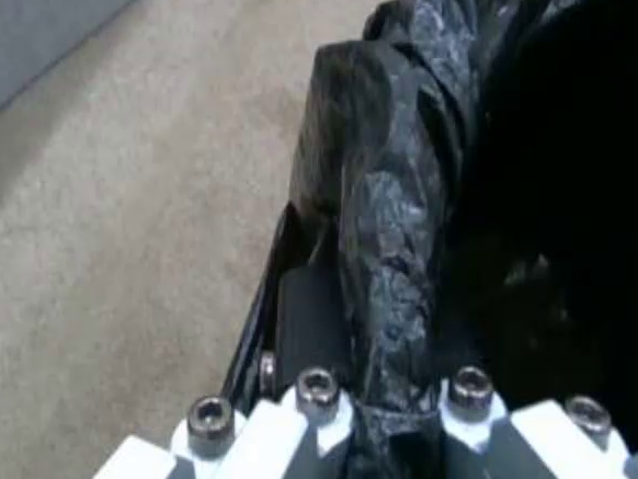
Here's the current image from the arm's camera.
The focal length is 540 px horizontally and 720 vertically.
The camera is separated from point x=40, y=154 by 55.9 centimeters.
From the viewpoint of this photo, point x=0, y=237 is 51.0 centimeters away.
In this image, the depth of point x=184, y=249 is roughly 53.0 centimeters.
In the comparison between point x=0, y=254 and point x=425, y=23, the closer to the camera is point x=425, y=23.
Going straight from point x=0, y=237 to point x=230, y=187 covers 22.7 centimeters.
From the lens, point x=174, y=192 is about 56.0 centimeters away.
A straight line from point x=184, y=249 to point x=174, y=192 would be 5.6 centimeters long.
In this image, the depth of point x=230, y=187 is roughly 57.1 centimeters.
